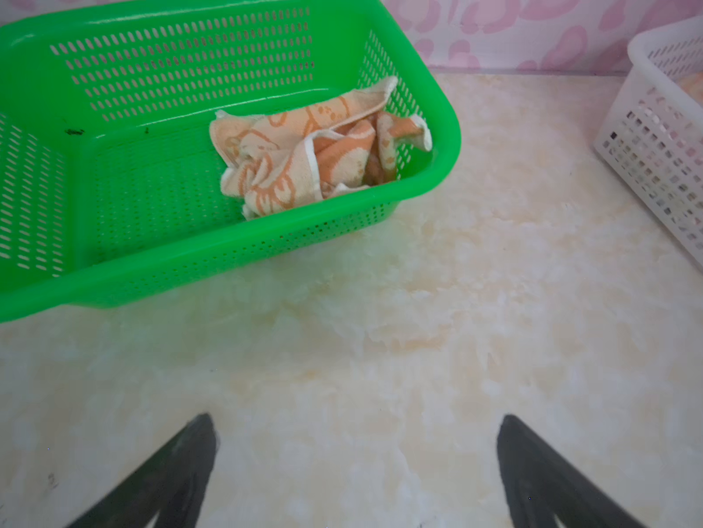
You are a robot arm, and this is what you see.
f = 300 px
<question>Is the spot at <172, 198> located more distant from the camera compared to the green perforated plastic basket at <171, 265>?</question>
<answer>Yes</answer>
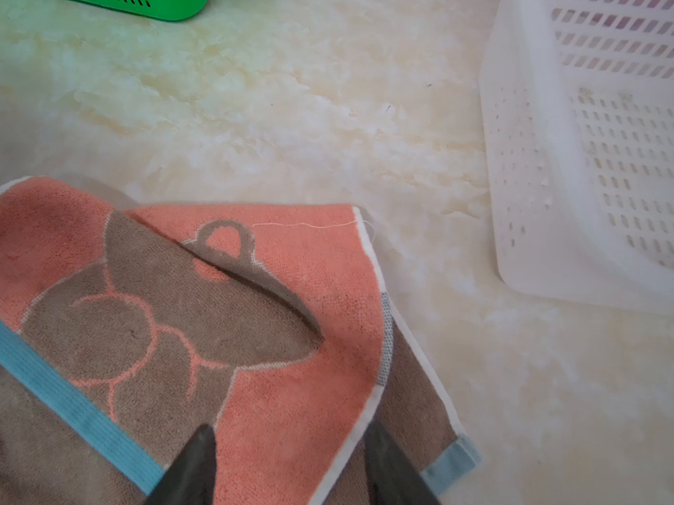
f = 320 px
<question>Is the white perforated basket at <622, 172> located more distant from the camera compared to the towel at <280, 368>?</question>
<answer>Yes</answer>
